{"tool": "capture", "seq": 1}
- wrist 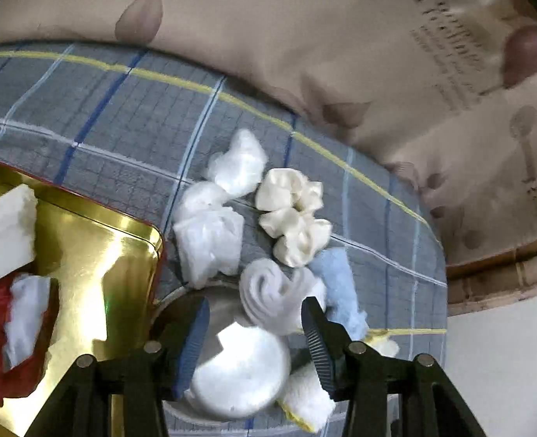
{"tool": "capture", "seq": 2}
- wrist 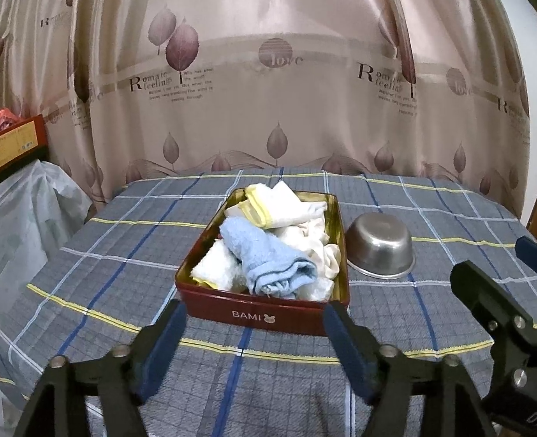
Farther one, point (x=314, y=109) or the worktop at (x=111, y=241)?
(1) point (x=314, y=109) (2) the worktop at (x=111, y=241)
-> (1)
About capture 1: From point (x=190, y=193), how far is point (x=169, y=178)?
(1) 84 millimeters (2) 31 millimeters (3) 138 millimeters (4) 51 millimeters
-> (4)
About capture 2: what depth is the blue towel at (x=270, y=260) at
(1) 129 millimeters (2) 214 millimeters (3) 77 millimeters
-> (2)
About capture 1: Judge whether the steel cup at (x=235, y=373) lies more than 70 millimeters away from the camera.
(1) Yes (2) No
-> (1)
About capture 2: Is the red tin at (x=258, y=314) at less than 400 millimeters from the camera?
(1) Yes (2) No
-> (1)
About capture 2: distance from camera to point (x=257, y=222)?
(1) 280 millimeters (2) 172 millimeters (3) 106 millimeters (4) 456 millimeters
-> (1)
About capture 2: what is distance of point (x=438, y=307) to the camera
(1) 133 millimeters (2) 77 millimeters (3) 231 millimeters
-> (3)
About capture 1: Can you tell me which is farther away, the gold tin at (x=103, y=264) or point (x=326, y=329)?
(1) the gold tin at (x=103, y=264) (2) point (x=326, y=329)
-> (1)
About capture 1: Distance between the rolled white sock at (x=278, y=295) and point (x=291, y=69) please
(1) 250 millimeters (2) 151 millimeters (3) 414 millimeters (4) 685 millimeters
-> (1)
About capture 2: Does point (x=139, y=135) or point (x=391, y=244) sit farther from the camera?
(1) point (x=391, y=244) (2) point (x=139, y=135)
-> (2)
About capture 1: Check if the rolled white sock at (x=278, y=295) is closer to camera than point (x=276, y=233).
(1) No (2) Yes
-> (2)
